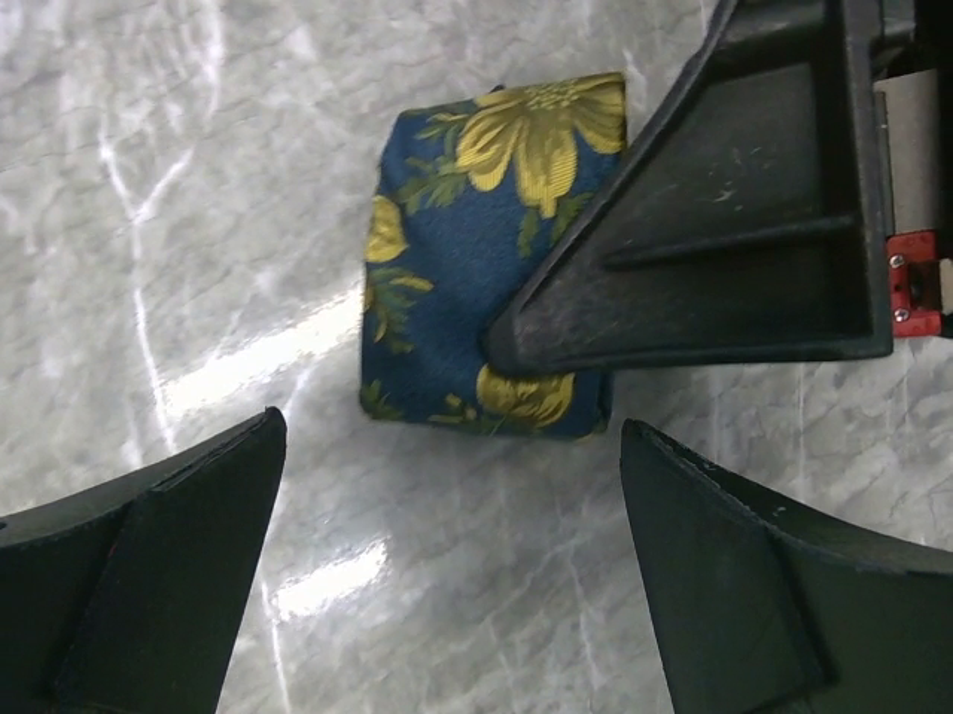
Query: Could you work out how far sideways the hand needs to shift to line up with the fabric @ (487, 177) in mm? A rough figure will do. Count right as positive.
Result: +8
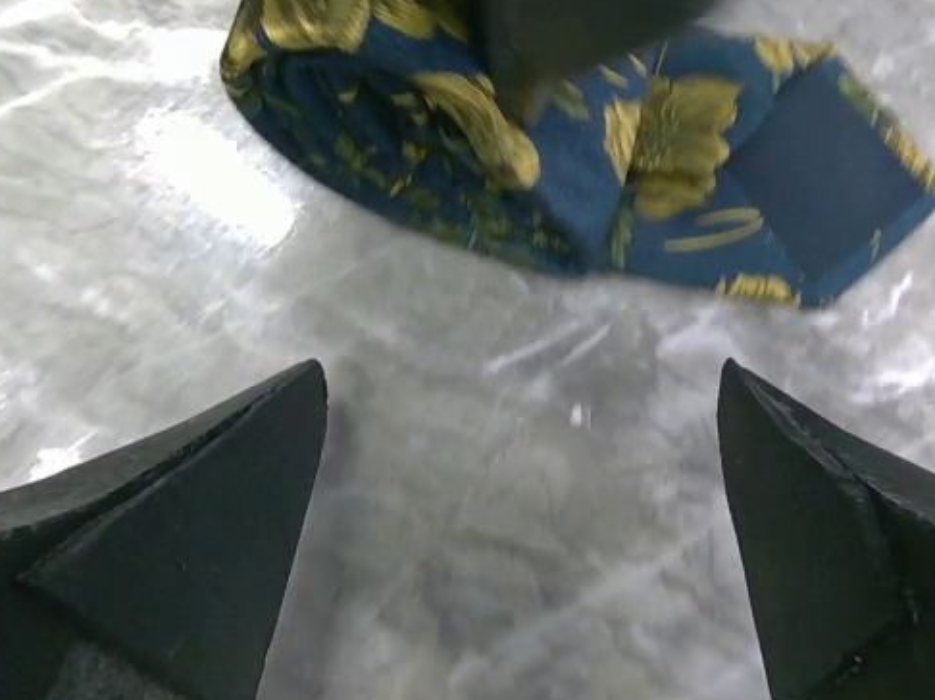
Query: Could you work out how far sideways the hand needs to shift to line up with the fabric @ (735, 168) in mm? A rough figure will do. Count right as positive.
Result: +51
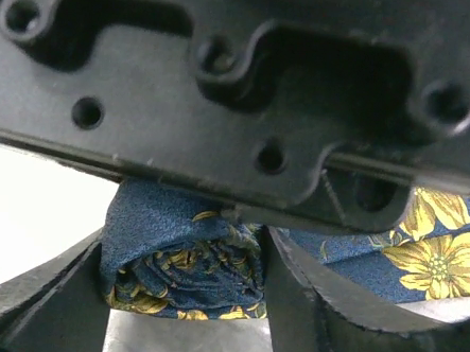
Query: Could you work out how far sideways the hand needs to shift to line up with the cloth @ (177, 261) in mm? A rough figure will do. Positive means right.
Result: -2
